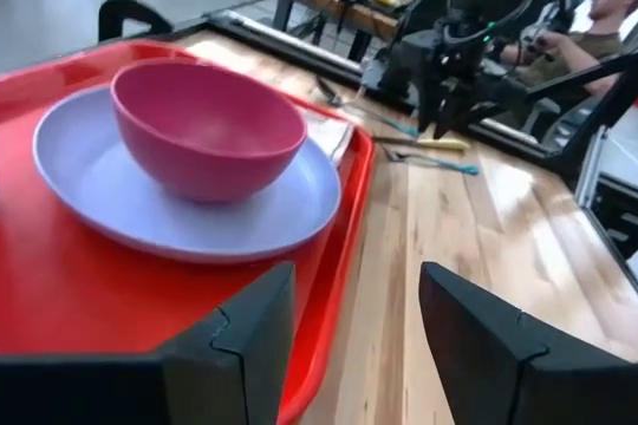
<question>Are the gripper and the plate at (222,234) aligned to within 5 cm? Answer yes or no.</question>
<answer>No</answer>
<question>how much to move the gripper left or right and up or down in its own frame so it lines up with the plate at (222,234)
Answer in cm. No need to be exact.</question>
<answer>left 10, down 6</answer>
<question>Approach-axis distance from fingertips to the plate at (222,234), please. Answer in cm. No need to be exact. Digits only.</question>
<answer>19</answer>
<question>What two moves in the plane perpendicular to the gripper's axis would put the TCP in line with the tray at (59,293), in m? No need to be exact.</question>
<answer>left 0.17, down 0.07</answer>
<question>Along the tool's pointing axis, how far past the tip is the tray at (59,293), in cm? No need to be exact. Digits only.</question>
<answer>10</answer>
